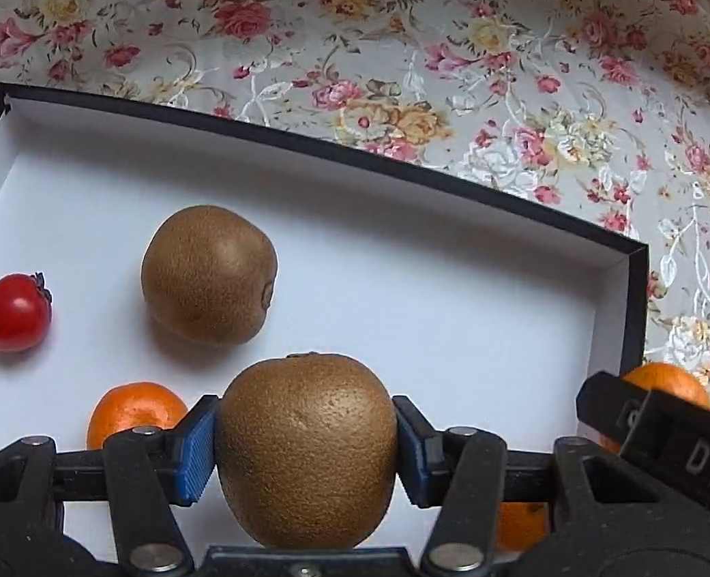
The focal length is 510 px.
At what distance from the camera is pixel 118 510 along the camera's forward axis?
0.219 feet

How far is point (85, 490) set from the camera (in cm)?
8.4

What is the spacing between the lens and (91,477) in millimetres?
84

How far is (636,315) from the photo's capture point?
193 millimetres

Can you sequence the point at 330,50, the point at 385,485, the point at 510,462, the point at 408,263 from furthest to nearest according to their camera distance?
the point at 330,50
the point at 408,263
the point at 385,485
the point at 510,462

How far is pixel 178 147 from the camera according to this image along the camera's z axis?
0.693ft

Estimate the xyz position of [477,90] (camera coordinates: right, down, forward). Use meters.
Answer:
(0.069, -0.108, 0.259)

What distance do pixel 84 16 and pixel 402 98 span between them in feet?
0.558

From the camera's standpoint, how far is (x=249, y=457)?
0.114 metres

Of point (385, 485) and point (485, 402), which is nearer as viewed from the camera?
point (385, 485)

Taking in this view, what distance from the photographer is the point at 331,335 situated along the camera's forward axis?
0.211 meters

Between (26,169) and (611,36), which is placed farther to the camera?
(611,36)

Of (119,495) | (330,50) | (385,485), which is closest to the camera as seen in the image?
(119,495)

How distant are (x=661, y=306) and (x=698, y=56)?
183 mm

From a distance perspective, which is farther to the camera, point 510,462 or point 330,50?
point 330,50

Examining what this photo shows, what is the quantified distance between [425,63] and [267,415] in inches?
8.72

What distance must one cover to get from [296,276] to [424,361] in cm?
6.5

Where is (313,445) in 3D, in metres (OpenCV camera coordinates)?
(-0.009, 0.036, 0.112)

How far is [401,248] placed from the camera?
0.732ft

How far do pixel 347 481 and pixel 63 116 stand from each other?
0.677 ft

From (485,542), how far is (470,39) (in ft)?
0.894

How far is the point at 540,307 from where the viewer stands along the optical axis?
22.3 centimetres

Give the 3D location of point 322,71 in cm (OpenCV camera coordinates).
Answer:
(-1.6, -11.6, 25.4)
